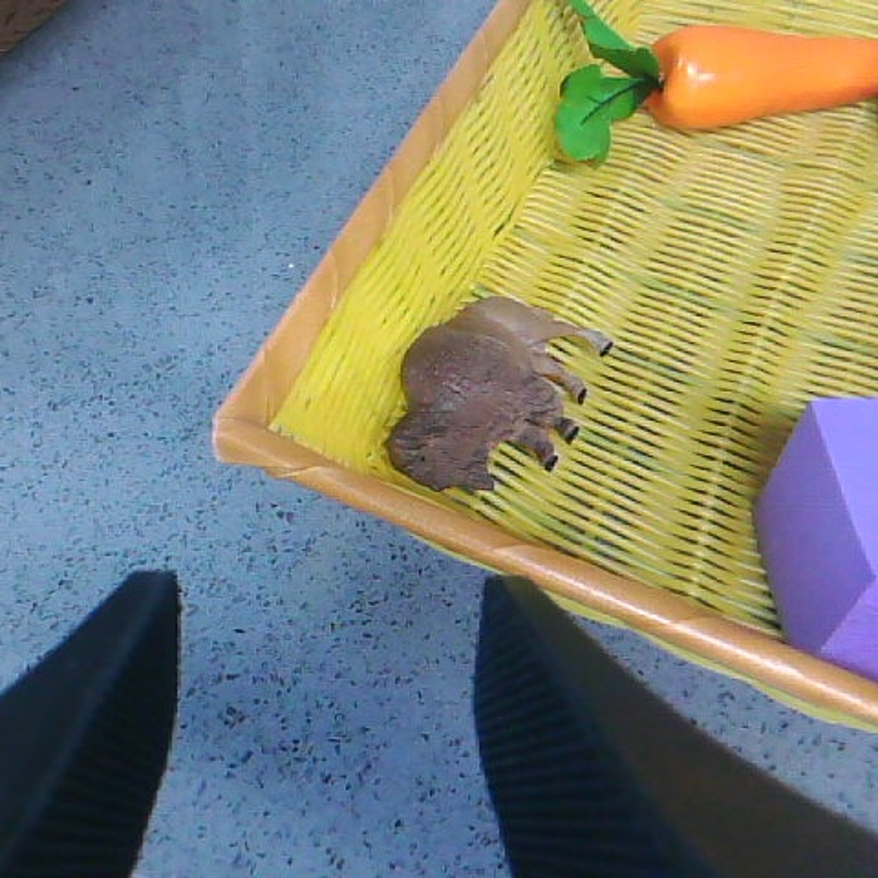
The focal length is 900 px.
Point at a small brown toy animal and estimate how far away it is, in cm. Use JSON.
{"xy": [480, 374], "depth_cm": 29.0}
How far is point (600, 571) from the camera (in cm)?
21.6
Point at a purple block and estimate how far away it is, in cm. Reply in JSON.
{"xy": [838, 511], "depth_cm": 24.0}
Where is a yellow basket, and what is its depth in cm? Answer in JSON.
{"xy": [736, 255], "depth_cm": 36.9}
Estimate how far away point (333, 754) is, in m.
0.266
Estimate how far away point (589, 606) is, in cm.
21.5
